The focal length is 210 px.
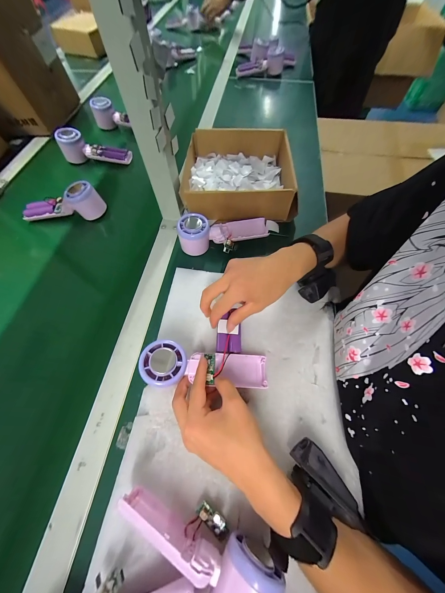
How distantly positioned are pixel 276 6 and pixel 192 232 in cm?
118.5

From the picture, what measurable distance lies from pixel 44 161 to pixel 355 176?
937mm

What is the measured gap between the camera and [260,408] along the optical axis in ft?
0.93

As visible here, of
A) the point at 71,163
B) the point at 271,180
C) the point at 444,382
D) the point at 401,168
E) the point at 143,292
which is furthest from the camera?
the point at 401,168

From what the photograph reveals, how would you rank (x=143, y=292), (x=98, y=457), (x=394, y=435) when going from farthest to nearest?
(x=143, y=292) → (x=98, y=457) → (x=394, y=435)

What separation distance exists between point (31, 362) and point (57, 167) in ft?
1.58

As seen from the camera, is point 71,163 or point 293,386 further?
point 71,163

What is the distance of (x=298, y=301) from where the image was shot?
0.35 metres

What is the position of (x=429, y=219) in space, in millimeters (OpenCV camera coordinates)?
(189, -71, 194)

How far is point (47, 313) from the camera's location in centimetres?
52.6

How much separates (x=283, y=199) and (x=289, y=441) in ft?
1.25

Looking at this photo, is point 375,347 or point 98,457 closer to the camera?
point 375,347

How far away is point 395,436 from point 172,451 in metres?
0.24

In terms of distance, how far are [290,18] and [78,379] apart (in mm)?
1503

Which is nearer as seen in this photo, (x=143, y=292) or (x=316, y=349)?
(x=316, y=349)

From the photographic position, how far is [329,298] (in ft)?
1.17

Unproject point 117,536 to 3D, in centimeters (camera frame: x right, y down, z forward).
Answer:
(-11.2, 25.5, 22.5)

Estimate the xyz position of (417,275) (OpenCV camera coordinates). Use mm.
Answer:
(187, -20, 203)

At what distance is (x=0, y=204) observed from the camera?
509 mm

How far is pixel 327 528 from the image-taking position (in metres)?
0.19

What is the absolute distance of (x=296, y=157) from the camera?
63.5 cm

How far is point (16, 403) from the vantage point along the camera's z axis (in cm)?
44.7

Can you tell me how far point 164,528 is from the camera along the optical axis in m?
0.22
